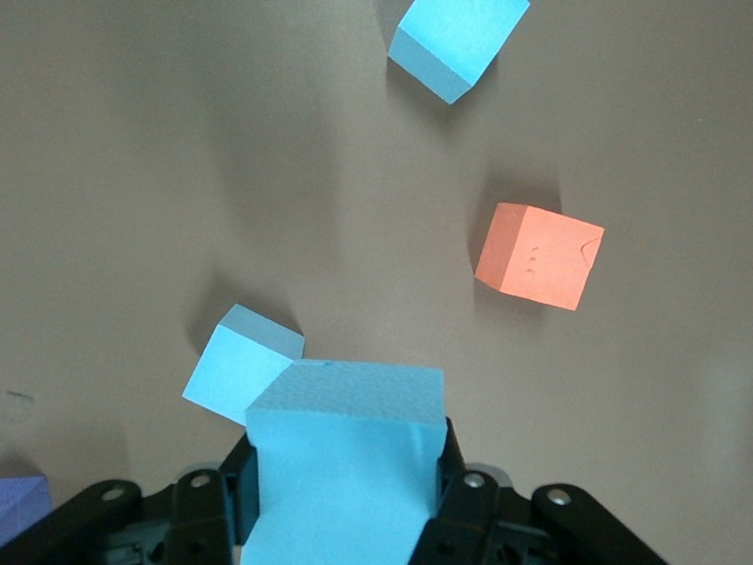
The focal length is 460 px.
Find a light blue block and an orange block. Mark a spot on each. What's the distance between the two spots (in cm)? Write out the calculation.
Light blue block: pixel (250, 350), depth ≈ 30.7 cm
Orange block: pixel (539, 252), depth ≈ 31.5 cm
Gap in the image plane ≈ 20.8 cm
Depth gap = 31.5 − 30.7 = 0.8 cm
Straight-line distance = √(gap in the image plane² + depth gap²) = √(20.8² + 0.8²) = 20.8 cm
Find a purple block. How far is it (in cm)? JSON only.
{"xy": [25, 494], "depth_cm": 34.8}
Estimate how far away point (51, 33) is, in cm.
30.9
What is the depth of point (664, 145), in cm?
36.9
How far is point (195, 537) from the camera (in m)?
0.087
